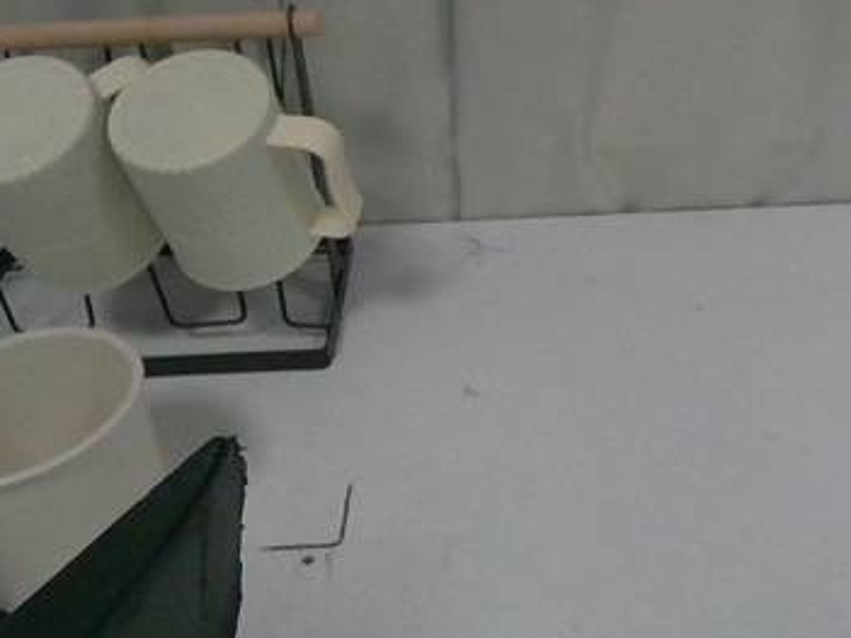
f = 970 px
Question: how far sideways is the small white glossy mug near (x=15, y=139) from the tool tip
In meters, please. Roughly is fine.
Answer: Left: 0.23 m

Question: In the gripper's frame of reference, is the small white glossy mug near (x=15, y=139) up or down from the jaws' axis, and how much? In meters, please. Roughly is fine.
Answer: Down: 0.11 m

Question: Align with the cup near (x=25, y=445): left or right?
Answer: Left

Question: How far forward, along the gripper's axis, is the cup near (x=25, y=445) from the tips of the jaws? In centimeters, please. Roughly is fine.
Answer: Around 24 cm

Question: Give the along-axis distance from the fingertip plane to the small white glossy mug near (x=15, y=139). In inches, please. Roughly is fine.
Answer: Around 12 in

